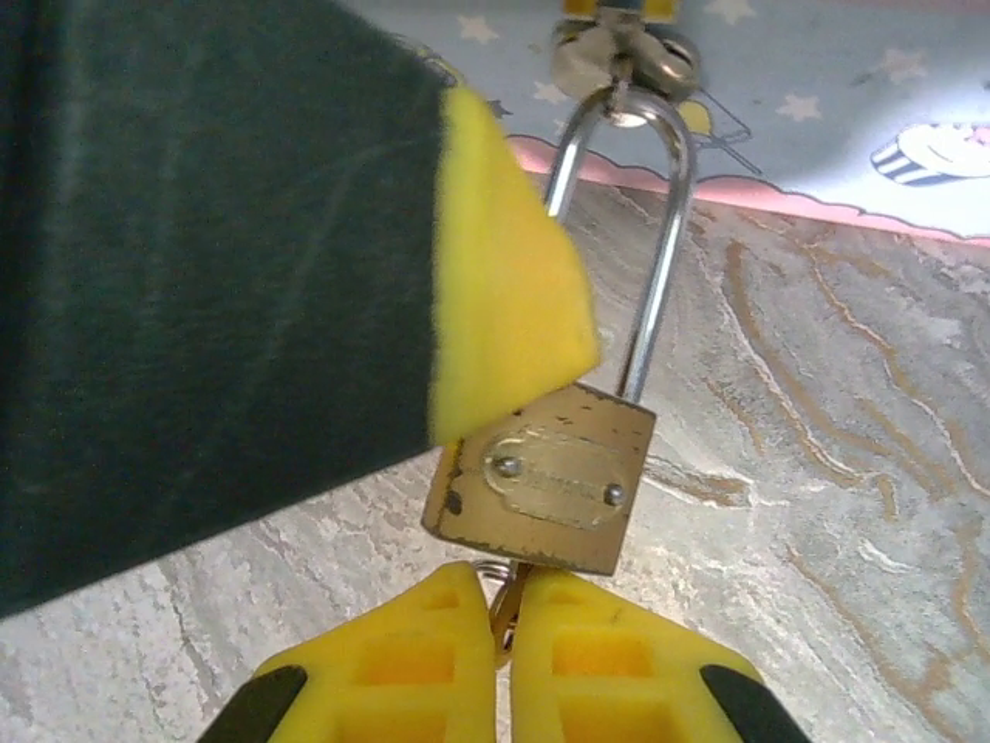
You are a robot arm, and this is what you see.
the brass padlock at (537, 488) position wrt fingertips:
0.004 m right, 0.027 m up, 0.007 m back
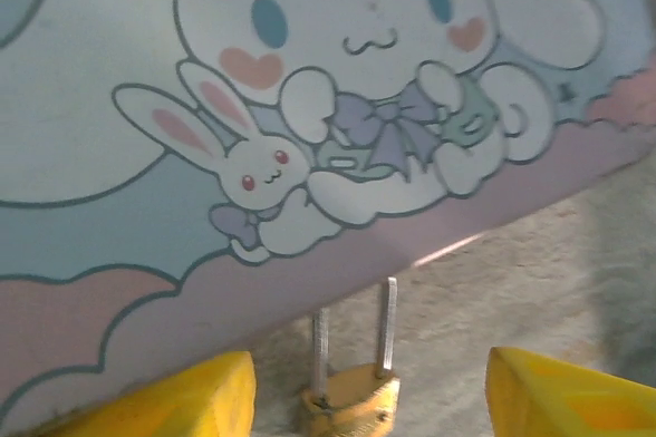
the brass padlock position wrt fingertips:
0.004 m left, 0.036 m down, 0.020 m forward
